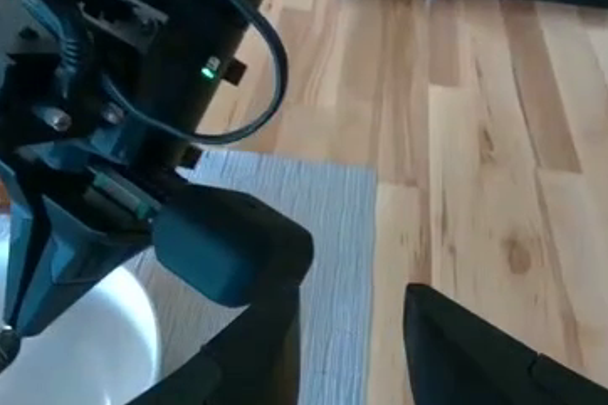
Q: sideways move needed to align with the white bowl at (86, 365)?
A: Left by 147 mm.
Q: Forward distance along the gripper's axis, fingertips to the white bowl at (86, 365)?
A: 179 mm.
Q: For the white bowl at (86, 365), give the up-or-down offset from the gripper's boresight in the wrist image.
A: Down by 140 mm.
